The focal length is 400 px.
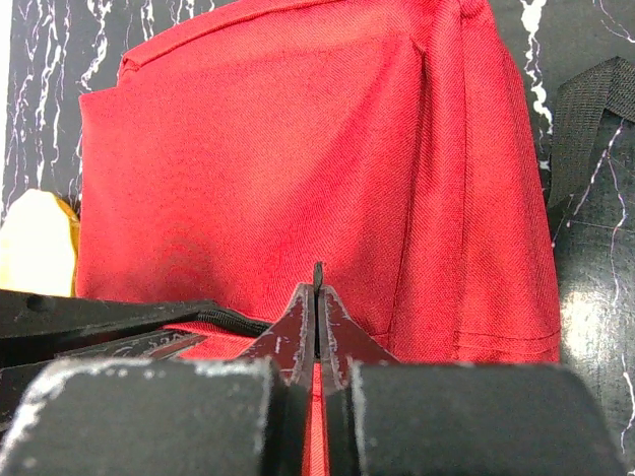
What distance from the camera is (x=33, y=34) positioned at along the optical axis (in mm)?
580

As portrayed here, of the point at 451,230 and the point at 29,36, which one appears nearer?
the point at 451,230

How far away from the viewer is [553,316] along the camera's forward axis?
17.5 cm

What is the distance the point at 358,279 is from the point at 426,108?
0.305ft

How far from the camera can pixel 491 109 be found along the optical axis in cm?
19.4

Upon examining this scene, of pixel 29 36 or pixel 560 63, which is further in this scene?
pixel 29 36

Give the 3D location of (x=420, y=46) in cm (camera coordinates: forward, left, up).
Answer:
(20.0, -5.2, 9.7)

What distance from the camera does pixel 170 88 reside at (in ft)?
0.866

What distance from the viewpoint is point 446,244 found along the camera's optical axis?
18.5 centimetres

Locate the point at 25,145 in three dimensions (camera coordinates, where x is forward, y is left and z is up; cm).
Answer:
(57.6, 42.2, 13.4)

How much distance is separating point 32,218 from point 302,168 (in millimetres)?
467

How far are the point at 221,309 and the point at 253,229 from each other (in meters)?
0.051

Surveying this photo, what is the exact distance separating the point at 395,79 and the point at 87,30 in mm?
491

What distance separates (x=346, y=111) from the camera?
207 mm

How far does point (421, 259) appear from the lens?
18.6 centimetres

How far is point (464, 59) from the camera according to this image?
0.201 meters

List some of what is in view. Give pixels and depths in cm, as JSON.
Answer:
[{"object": "black strap", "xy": [587, 118], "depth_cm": 22.9}, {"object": "red bag fabric", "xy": [299, 148], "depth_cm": 21.9}]

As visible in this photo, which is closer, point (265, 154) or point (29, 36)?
point (265, 154)
